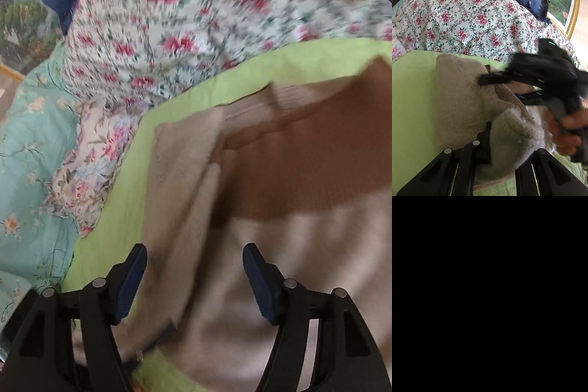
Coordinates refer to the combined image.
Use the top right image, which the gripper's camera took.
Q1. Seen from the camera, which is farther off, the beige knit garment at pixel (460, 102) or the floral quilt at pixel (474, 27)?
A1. That would be the floral quilt.

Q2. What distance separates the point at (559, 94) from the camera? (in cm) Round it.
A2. Estimated at 10 cm.

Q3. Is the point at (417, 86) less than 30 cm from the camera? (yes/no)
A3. Yes.

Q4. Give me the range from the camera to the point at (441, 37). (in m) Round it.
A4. 0.28 m.

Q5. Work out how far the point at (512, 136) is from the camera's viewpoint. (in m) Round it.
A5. The depth is 0.07 m.

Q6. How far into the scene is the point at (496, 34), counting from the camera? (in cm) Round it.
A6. Close to 33 cm.

